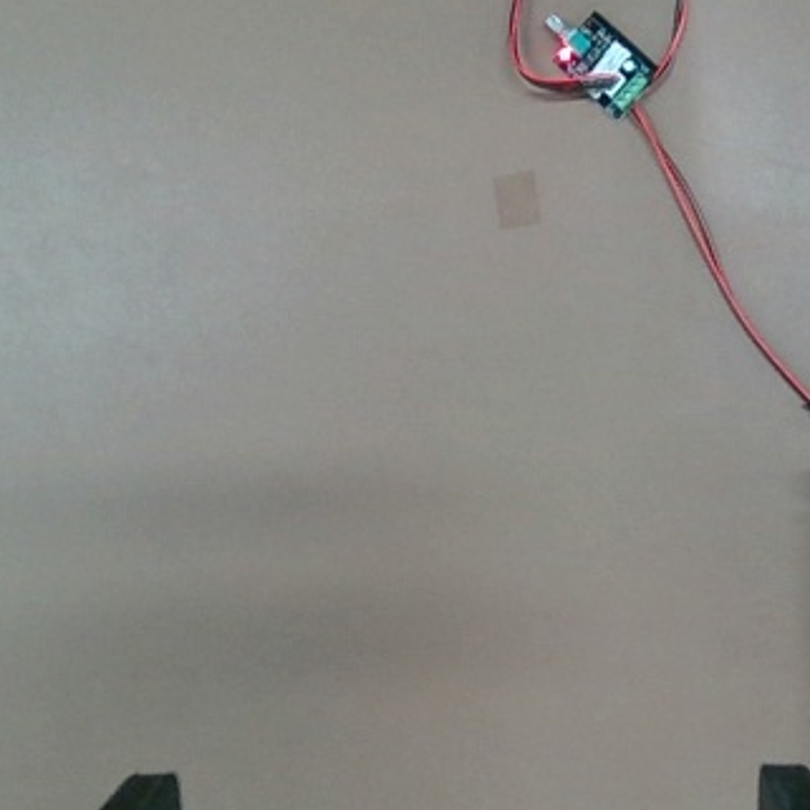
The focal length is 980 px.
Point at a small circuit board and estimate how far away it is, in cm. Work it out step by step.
Pixel: (594, 46)
Opposite edges: (571, 28), (640, 98)
Size in pixels = √((640 − 571)² + (98 − 28)²) = 98 px
True size ≈ 5.4 cm
Depth = focal length × true size / size in pixels = 980 × 5.4 / 98 = 54.0 cm
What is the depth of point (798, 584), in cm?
56.1
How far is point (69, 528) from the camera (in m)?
0.591
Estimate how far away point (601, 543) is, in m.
0.567
